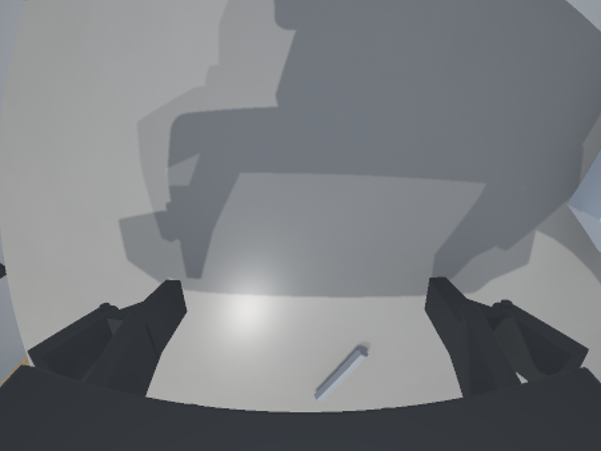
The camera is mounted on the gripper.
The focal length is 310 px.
From this vantage point, how far off is the surface at (189, 108)? [inches] No need to be exact. Spell it out.
five inches
Give me the depth of the surface at (72, 155). [inches] No need to be exact. Spell it out.
five inches
How long would a straight line from the surface at (528, 190) to the surface at (521, 250) be? [inches] No need to be exact. Spell it out.
one inch
I want to know how far the surface at (487, 174) is from the camera. [inches] No need to be exact. Spell it out.
four inches
Find the distance between the surface at (72, 155) and the surface at (240, 208). [inches] No need to be exact. Spell it out.
four inches
How far away from the viewer does the surface at (240, 208) sit? [inches] No need to be exact. Spell it out.
five inches
